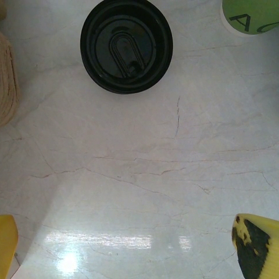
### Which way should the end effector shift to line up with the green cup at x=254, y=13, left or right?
Right

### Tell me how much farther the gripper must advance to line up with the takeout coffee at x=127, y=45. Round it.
Approx. 19 centimeters

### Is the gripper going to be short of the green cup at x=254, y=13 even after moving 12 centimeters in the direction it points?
Yes

